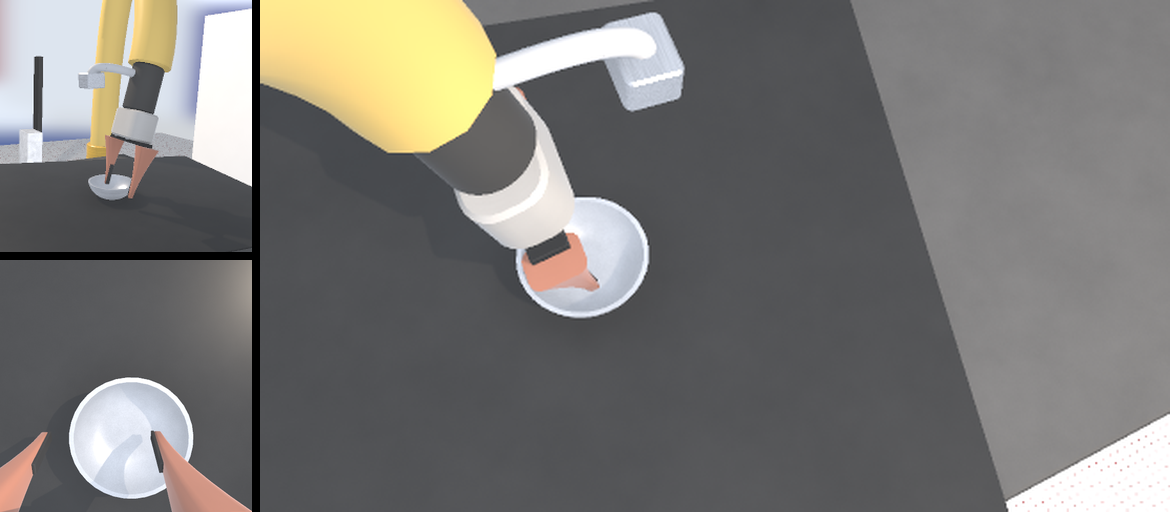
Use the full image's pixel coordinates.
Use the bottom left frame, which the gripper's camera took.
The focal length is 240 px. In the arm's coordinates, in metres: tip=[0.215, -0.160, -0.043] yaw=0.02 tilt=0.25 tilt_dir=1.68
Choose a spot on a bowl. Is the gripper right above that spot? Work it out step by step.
Bowl: pixel (125, 435)
Where the gripper would land: (102, 430)
Offset right in the picture ~ 0.017 m
Offset up in the picture ~ -0.004 m
Picture right, in the arm's axes = (cos(yaw), sin(yaw)) = (cos(0.02), sin(0.02)) = (1.000, 0.020)
Picture up, in the arm's axes = (-sin(yaw), cos(yaw)) = (-0.020, 1.000)
Move = offset right * picture right + offset up * picture up = 0.017 * (1.000, 0.020) + (-0.004) * (-0.020, 1.000) = (0.017, -0.004) m
Target = tip + move = (0.215, -0.160) + (0.017, -0.004) = (0.232, -0.164) m
Length of the move = sqrt(0.017**2 + (-0.004)**2) = 0.017 m
Lined up (within 0.02 m)? 0.017 < 0.02, so yes
